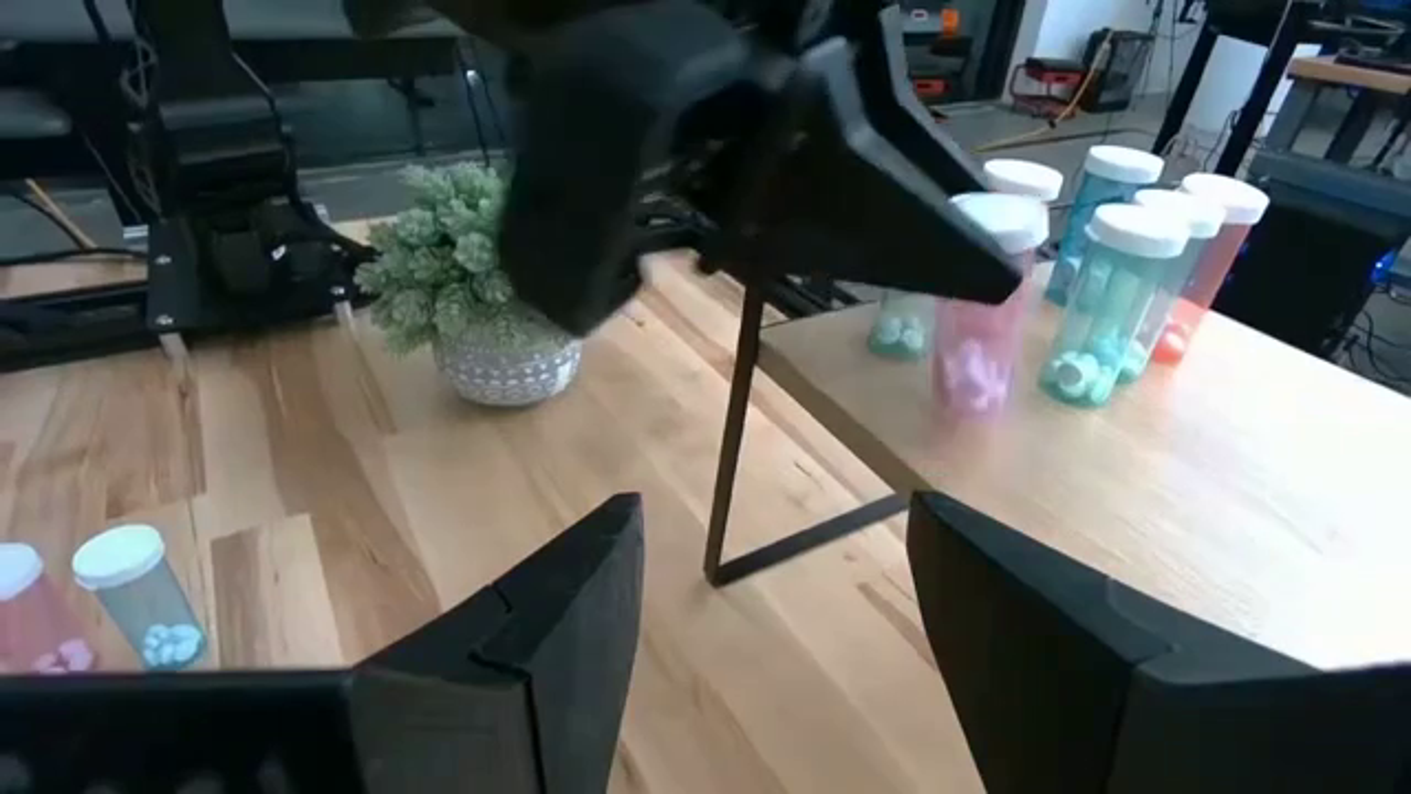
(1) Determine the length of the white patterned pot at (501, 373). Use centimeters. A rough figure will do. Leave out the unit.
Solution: 8
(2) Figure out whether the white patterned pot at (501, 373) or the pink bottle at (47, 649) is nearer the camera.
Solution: pink bottle
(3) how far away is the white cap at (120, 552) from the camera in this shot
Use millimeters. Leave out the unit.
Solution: 268
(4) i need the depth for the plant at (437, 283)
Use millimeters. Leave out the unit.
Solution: 390
